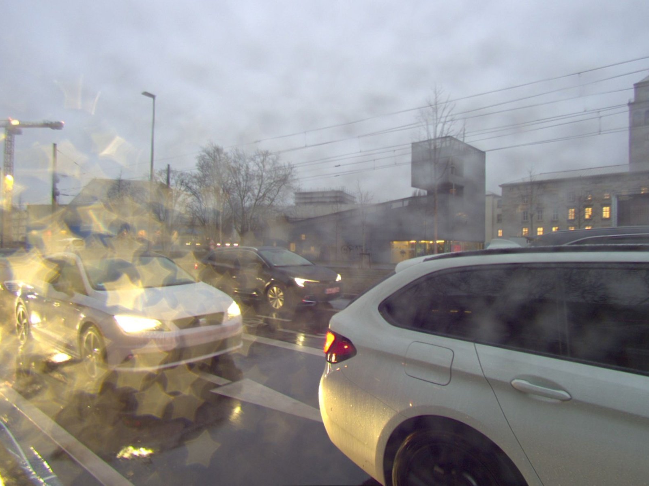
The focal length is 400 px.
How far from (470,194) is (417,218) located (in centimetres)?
707

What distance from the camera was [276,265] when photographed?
10.9 m

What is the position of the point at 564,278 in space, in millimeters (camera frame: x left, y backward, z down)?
(-1092, -1811, 158)

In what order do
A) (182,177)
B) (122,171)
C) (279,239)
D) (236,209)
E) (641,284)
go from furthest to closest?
(182,177)
(236,209)
(279,239)
(122,171)
(641,284)

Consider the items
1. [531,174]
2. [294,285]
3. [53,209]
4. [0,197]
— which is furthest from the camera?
[0,197]

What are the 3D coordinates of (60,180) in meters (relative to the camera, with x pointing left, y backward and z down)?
(22.11, -34.52, -5.09)

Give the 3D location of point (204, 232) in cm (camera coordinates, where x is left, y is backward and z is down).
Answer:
(1952, -6655, -161)

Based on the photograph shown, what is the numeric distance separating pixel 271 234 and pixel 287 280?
54103 mm

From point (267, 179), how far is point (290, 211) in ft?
24.1

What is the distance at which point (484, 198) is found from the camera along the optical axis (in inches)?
1927

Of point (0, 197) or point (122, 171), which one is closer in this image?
point (122, 171)

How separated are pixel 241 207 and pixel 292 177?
11.1 metres

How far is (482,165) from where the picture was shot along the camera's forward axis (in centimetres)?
4842

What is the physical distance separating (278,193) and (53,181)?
4744cm

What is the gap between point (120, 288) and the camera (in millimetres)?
6215

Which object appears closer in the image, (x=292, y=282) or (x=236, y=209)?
(x=292, y=282)

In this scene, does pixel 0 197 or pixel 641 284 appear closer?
pixel 641 284

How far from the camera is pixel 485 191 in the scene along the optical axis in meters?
48.9

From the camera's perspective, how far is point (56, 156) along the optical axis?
114ft

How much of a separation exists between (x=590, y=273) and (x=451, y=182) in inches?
1699

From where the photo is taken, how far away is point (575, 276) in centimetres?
179

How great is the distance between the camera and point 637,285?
5.37 ft

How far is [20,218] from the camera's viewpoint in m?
37.1
